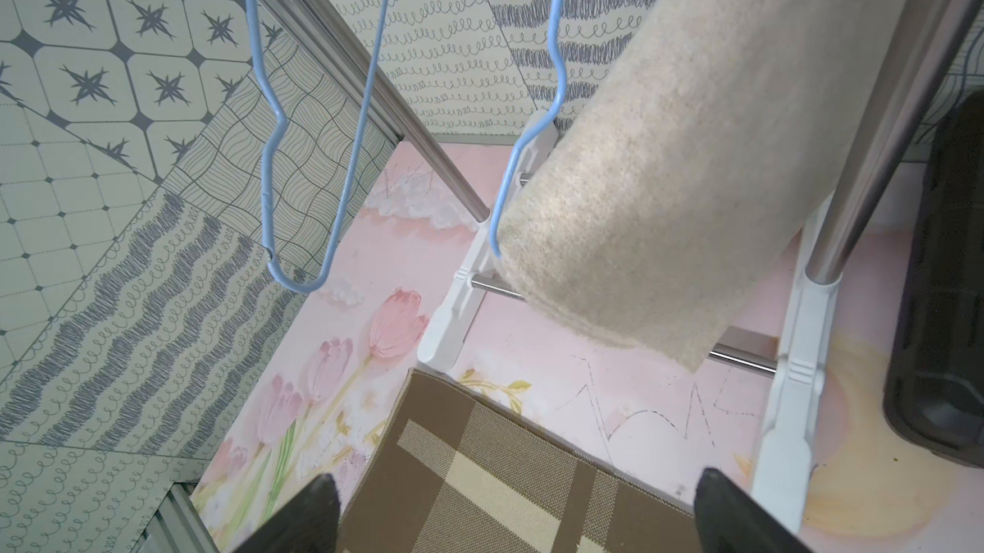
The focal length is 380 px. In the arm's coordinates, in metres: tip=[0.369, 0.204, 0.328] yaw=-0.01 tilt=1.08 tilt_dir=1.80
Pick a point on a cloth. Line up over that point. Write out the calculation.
Cloth: pixel (695, 163)
Going straight down, the gripper lands at: (654, 527)
Error right in the image ~ 0.070 m
Error up in the image ~ 0.126 m
Image right, in the arm's axes = (cos(yaw), sin(yaw)) = (cos(-0.01), sin(-0.01)) = (1.000, -0.010)
Image up, in the arm's axes = (-sin(yaw), cos(yaw)) = (0.010, 1.000)
Move = error right * image right + error up * image up = 0.070 * (1.000, -0.010) + 0.126 * (0.010, 1.000) = (0.071, 0.125) m
Goal = tip + move = (0.369, 0.204) + (0.071, 0.125) = (0.440, 0.329) m
Length of the move = sqrt(0.071**2 + 0.125**2) = 0.144 m
Lined up before the move (within 0.02 m)? 0.144 >= 0.02, so no
